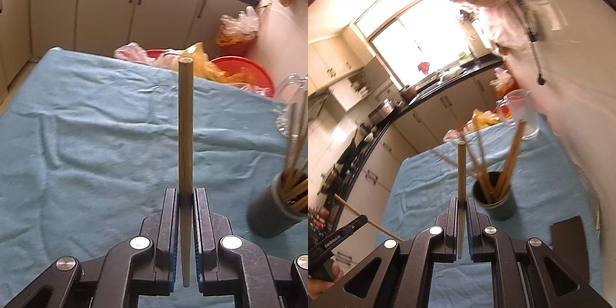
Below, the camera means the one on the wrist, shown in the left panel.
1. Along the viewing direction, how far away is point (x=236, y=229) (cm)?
Looks like 35.6 centimeters.
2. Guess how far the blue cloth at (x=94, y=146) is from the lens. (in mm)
Around 395 millimeters.
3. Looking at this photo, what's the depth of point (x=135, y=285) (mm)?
It's roughly 71 millimeters from the lens.
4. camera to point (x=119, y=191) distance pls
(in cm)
Estimated at 35.7 centimeters.
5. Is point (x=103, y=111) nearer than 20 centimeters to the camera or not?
no
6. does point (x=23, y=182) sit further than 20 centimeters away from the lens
yes
